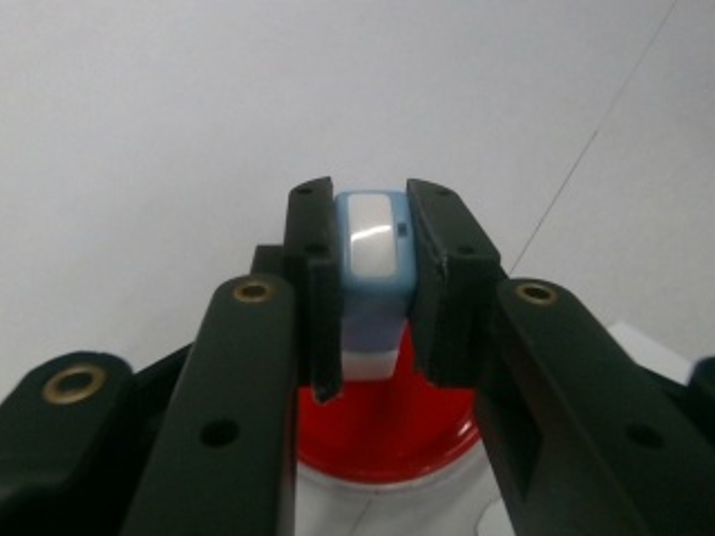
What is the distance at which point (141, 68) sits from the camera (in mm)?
195

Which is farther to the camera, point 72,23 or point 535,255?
point 72,23

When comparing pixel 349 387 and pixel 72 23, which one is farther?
pixel 72 23

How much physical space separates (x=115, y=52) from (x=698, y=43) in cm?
24.9

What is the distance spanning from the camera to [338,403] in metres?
0.12

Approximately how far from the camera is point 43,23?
0.677ft

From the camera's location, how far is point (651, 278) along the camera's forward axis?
0.16 metres

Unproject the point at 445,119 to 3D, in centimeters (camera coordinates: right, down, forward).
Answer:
(3.4, -5.7, 18.8)

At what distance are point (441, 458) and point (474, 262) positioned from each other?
58 mm

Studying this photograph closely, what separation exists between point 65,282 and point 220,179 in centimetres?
6.0

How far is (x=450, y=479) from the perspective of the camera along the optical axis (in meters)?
0.13

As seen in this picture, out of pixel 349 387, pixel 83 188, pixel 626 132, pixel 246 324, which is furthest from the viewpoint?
pixel 626 132

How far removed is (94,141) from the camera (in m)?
0.18

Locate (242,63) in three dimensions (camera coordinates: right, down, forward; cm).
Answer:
(-4.8, -8.5, 19.9)

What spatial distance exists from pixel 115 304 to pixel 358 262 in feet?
0.30

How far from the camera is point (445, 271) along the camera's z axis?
83mm

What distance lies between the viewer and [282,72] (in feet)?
0.65
